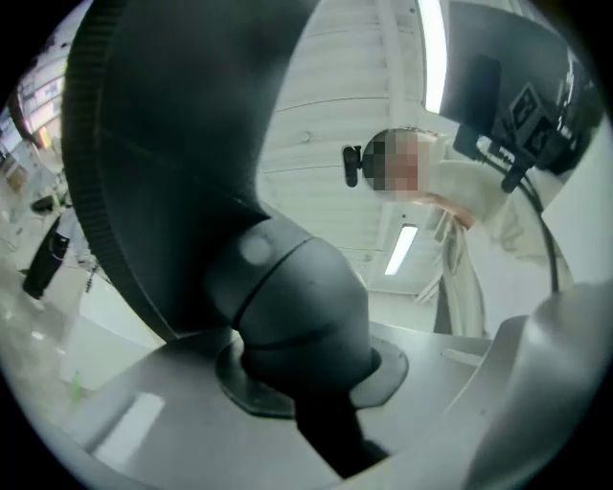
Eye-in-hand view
i need the depth for point 424,277
Give it in metres. about 2.70 m
depth of point 336,331
Give it in metres. about 0.10 m
How far apart, point to point, are point 293,362 and point 326,336? Give it in metres. about 0.03 m
Can you see whether point 333,204 or point 326,336 is farther from the camera? point 333,204
Estimate depth: point 389,248. Give it in metres. about 2.42 m
how far point 336,331 from point 389,248
Give it in metres. about 2.77 m
Let me know the depth of point 319,167. Give it in metres. about 1.79 m
Along the viewing direction, how far away is point 293,362? Give it in metres. about 0.09 m
